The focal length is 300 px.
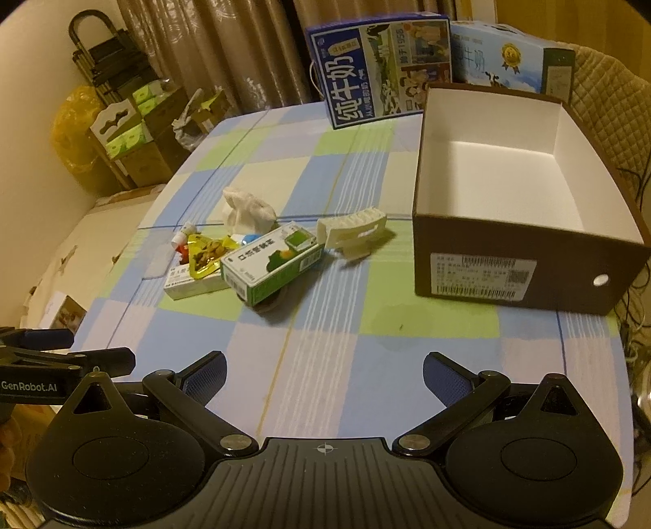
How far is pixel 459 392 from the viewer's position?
0.318ft

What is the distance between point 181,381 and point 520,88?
623 mm

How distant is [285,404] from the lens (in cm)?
28.1

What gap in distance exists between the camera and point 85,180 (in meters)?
1.302

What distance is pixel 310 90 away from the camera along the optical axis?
57.61 inches

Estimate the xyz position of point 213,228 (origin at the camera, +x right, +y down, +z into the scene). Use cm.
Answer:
(-18.6, -9.0, 48.3)

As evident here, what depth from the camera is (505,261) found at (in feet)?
0.772

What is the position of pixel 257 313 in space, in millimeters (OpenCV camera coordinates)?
(-79, 37, 356)

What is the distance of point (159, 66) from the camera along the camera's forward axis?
142.8 centimetres

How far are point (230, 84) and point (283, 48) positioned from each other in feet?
1.527

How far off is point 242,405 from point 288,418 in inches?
2.06

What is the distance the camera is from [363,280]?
353mm

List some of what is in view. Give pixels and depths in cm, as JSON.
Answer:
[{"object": "empty shoebox", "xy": [488, 260], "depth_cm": 24.2}]

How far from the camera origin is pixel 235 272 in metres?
0.307

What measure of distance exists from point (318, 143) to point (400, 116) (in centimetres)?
19.2

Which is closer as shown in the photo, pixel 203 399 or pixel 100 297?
pixel 203 399

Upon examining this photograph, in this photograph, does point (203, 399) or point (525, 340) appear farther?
point (525, 340)

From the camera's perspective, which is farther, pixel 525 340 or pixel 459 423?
pixel 525 340
